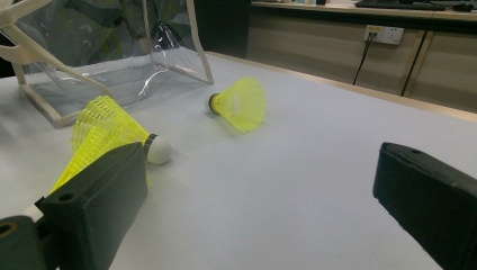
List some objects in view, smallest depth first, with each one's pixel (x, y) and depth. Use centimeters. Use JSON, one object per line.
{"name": "yellow shuttlecock", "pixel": [102, 126], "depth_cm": 21.4}
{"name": "yellow shuttlecock", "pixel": [243, 104], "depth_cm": 32.0}
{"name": "white power outlet", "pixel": [390, 35], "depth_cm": 122.7}
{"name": "white power outlet", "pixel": [378, 30], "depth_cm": 125.2}

